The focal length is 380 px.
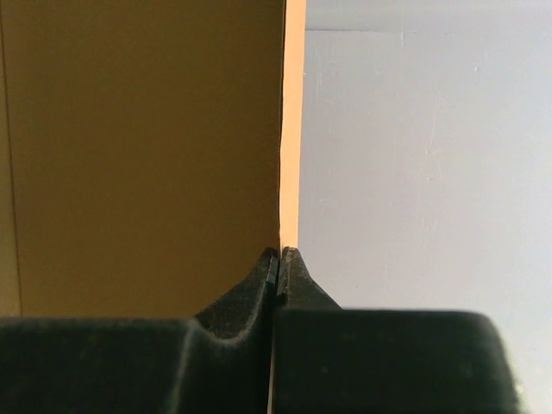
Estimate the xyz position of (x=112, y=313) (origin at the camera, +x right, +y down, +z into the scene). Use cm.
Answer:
(-9.1, 6.0, 21.4)

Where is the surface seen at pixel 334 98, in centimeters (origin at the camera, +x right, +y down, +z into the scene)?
(8.9, -16.4, 56.3)

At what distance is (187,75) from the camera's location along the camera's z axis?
7.10 inches

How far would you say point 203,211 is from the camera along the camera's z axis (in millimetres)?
189

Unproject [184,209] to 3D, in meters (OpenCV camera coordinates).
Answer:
(-0.046, 0.001, 0.192)

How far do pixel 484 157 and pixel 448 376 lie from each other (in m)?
0.58

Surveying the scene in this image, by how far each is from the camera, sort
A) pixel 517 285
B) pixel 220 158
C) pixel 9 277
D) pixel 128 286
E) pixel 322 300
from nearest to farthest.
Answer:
pixel 322 300, pixel 220 158, pixel 128 286, pixel 9 277, pixel 517 285

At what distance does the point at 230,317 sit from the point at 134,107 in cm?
14.8

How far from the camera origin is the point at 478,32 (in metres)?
0.50

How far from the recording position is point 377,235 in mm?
582

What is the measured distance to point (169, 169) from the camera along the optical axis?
0.19 meters

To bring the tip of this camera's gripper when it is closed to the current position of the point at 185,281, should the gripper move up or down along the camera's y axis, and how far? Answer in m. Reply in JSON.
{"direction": "down", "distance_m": 0.020}

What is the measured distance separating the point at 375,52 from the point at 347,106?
0.282 ft

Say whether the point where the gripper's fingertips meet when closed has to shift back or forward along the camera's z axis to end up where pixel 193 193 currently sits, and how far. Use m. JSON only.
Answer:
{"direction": "forward", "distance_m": 0.040}

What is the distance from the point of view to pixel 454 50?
0.51 m

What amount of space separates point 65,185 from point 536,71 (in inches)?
22.65

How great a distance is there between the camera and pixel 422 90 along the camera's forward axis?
529mm

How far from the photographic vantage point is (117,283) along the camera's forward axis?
0.691 feet

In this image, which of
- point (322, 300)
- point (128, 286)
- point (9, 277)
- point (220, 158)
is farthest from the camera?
point (9, 277)

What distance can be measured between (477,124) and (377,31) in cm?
19.7

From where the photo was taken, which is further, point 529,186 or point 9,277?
point 529,186

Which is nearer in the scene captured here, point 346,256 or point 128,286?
point 128,286

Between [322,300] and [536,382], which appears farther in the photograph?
[536,382]

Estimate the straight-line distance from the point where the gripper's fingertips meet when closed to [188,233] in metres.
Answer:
0.06

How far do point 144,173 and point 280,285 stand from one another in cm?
12.3

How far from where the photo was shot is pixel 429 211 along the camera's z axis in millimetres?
556

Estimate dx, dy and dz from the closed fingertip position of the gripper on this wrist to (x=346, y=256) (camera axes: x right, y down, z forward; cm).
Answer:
(11.3, 6.1, 45.2)
